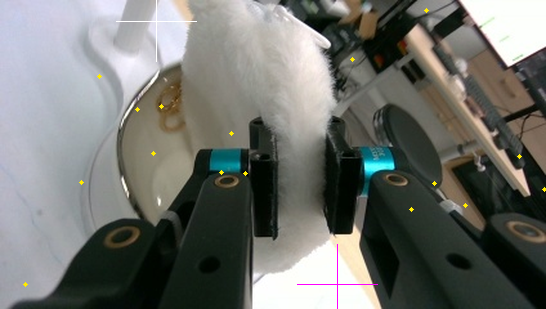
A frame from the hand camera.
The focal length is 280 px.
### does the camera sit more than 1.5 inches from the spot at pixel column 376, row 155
Yep

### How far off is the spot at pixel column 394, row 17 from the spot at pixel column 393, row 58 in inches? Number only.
12.5

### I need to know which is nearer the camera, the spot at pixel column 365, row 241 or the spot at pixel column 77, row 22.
spot at pixel column 365, row 241

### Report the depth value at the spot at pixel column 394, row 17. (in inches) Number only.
88.0

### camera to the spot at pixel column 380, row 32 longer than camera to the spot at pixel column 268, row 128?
Yep

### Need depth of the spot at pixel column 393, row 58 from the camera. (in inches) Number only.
91.1

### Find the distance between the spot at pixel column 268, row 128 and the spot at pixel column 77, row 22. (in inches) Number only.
9.2

